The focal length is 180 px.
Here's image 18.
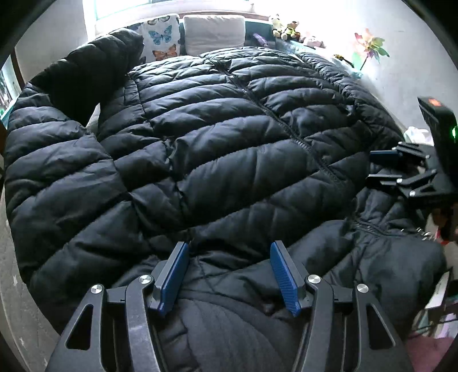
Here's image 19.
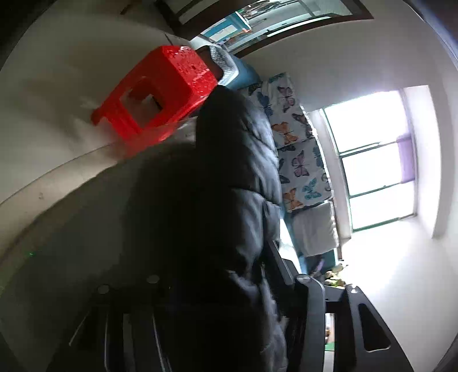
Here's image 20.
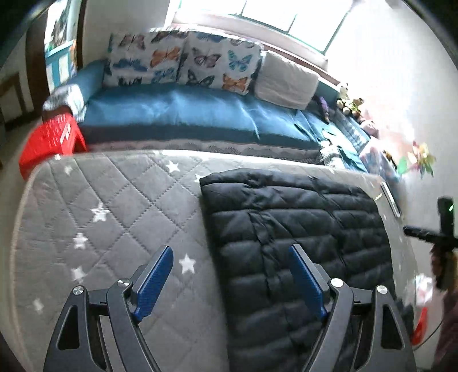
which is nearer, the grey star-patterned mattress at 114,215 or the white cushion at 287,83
grey star-patterned mattress
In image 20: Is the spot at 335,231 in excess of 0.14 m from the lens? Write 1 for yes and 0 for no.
1
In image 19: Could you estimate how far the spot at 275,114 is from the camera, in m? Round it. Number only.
1.33
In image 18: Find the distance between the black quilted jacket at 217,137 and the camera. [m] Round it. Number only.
0.17
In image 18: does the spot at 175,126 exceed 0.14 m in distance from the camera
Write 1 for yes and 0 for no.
1
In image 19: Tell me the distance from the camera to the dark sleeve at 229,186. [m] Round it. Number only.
0.09
